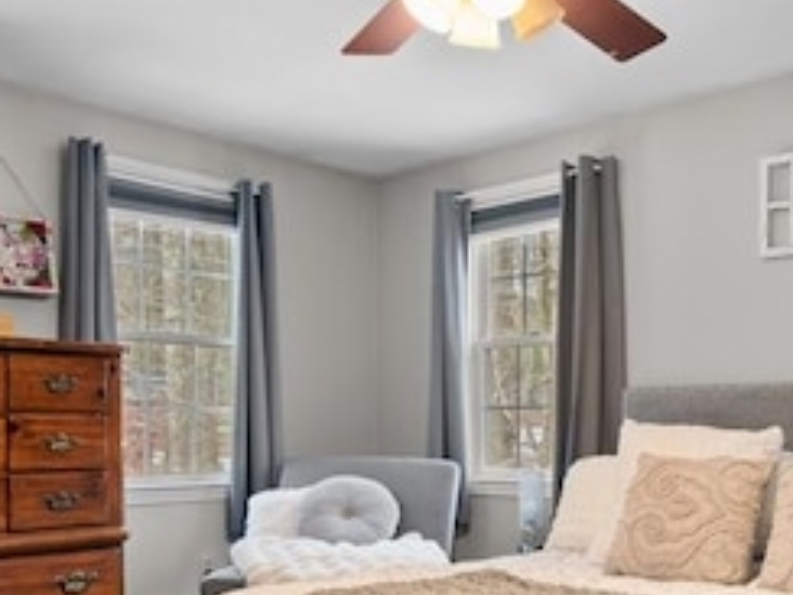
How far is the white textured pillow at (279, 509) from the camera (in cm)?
434.0
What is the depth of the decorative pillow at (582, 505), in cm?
363.0
